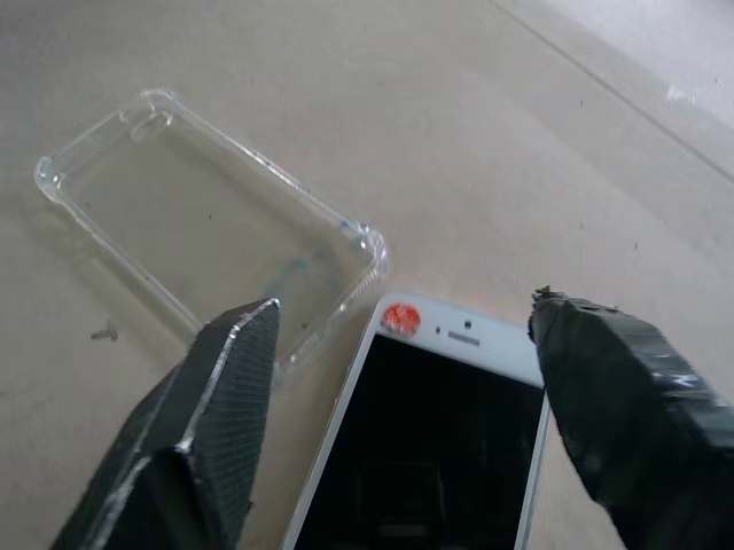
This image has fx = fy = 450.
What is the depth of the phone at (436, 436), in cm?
12.3
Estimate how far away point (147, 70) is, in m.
0.20
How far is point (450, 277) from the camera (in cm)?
15.1
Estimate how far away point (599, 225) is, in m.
0.16
